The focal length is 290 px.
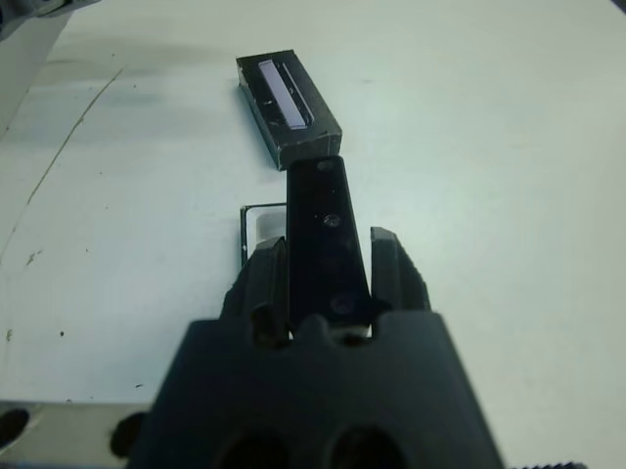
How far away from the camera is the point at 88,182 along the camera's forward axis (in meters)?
0.219

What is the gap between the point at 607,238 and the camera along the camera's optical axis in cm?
22.8

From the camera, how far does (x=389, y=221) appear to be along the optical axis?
0.729 feet

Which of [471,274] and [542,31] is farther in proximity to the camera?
[542,31]

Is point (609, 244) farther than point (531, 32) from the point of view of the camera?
No

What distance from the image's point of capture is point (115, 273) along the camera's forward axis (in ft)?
0.621

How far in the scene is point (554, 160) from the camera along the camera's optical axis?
0.860 feet

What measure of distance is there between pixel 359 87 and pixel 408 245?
7.05 inches

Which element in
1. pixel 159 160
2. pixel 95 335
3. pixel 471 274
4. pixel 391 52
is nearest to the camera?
pixel 95 335

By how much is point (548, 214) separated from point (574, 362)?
0.116 metres

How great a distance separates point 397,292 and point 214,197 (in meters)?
0.182

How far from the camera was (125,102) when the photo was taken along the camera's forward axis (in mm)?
259

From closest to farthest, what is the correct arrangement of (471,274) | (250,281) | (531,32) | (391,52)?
(250,281) < (471,274) < (391,52) < (531,32)

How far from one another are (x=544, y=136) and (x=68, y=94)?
44.8cm

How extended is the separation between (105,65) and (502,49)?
43.4cm

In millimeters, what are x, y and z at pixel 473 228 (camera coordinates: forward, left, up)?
(224, -117, 17)

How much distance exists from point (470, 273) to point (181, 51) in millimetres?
349

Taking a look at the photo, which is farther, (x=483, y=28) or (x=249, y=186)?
(x=483, y=28)

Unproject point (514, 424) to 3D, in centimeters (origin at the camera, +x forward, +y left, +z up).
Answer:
(16.7, -11.1, -10.1)

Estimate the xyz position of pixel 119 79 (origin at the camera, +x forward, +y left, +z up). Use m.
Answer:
(0.273, 0.194, 0.163)

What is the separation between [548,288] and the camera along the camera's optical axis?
206mm

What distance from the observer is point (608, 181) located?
256 millimetres

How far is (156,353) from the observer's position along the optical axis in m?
0.170
